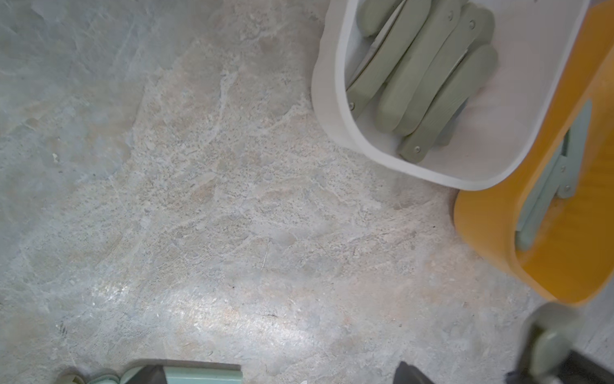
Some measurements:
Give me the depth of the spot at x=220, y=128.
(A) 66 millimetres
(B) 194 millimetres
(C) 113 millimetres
B
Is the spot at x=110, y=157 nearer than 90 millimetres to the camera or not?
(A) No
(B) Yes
A
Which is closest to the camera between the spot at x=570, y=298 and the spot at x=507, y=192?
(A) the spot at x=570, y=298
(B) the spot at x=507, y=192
B
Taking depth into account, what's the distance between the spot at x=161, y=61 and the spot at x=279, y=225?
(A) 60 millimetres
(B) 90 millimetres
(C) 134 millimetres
C
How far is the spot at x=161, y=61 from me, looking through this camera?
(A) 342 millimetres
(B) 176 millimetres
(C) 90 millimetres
B
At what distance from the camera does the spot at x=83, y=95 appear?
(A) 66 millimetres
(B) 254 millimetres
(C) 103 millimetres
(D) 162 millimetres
D
